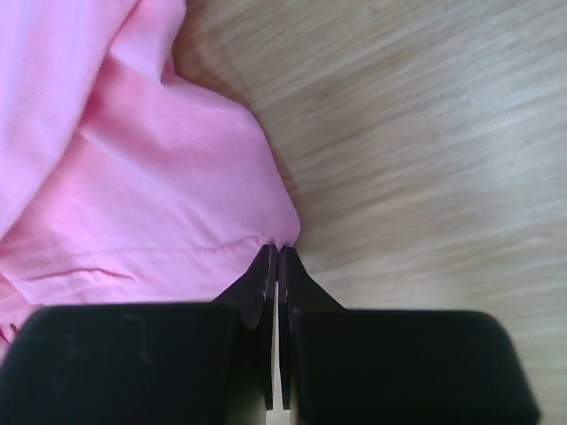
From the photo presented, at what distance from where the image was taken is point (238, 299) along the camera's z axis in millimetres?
86

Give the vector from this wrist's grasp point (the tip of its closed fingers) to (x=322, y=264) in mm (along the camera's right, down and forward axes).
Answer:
(19, 5, 5)

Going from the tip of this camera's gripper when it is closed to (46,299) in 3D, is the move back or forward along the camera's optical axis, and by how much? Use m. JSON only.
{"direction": "forward", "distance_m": 0.047}

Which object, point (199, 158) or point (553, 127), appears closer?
point (553, 127)

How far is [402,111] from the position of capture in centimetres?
12.1

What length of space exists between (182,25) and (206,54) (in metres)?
0.013

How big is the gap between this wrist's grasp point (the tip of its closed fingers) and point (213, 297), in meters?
0.044

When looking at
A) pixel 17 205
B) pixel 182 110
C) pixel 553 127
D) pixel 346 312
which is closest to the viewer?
pixel 346 312

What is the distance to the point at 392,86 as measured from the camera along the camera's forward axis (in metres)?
0.118

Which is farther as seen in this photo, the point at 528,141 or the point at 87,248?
the point at 87,248

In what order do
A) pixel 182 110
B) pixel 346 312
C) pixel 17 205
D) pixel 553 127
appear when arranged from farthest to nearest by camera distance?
pixel 17 205 → pixel 182 110 → pixel 553 127 → pixel 346 312

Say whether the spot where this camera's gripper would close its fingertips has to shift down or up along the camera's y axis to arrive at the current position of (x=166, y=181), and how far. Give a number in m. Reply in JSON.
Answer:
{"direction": "up", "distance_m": 0.031}

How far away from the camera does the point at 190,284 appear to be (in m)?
0.169

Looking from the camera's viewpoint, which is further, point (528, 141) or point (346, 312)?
point (528, 141)

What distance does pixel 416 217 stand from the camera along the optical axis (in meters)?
0.135

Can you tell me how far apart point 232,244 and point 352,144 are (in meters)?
0.067

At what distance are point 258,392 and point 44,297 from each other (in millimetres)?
186

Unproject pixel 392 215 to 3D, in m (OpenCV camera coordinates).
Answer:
(0.043, 0.001, 0.137)

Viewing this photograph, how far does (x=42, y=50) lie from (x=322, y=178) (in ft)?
0.387

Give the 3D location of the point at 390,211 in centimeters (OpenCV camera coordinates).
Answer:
(4.2, 0.0, 13.7)

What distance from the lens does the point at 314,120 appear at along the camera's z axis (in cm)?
13.0

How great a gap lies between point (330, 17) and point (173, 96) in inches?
2.54

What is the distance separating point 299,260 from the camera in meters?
0.121

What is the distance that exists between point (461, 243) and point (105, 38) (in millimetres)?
154

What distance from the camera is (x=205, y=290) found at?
0.554ft

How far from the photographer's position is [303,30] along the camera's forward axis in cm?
11.8

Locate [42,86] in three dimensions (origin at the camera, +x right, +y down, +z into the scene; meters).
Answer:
(-0.098, -0.051, 0.138)
